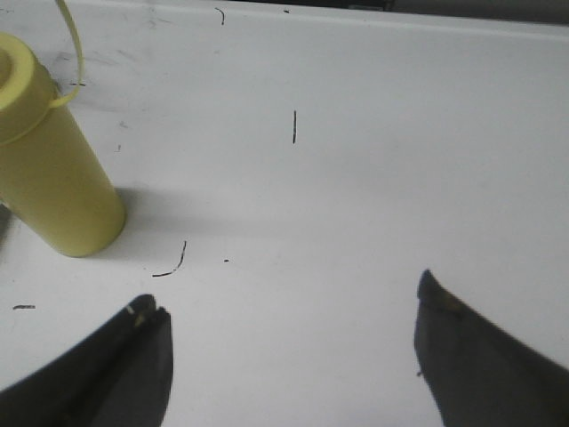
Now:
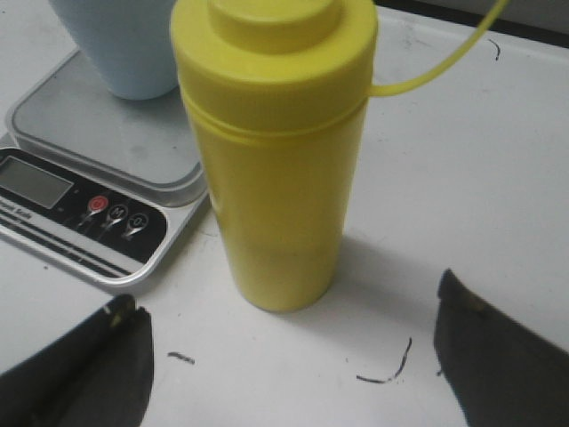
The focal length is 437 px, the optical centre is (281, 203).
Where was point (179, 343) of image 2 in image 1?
[19, 299]
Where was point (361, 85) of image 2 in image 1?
[41, 103]
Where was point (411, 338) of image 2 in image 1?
[185, 241]
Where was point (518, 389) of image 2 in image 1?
on the gripper
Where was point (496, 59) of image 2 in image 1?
[222, 23]
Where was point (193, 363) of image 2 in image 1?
[34, 307]
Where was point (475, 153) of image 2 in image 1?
[214, 102]
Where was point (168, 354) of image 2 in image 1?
[13, 308]
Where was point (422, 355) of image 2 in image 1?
[193, 248]
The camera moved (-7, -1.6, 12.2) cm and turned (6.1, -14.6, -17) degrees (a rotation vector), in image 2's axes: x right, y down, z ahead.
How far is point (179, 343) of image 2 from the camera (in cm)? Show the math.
Match in image 1: (19, 299)
Lens distortion: small
With the camera's turn undone = (19, 299) rotated by (-6.1, 14.6, 17) degrees = (128, 276)
Disparity in y = 276 - 343 = -67 px
Pixels from centre = 276 - 203 = 73 px
Depth = (focal length · move down - pixels from centre · move ahead) / disparity = (437 · (-1.6) - 73 · 12.2) / (-67) = (-699.2 - 890.6) / (-67) = -1589.8 / (-67) = 23.7 cm
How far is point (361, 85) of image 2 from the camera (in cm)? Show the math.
Match in image 1: (41, 103)
Lens distortion: small
With the camera's turn undone = (41, 103) rotated by (-6.1, 14.6, 17) degrees = (201, 114)
Disparity in x = 201 - 361 = -160 px
Pixels from centre = 201 - 281 = -80 px
Depth = (focal length · move right - pixels from centre · move ahead) / disparity = (437 · (-7) - (-80) · 12.2) / (-160) = (-3059 - (-976)) / (-160) = -2083 / (-160) = 13.0 cm
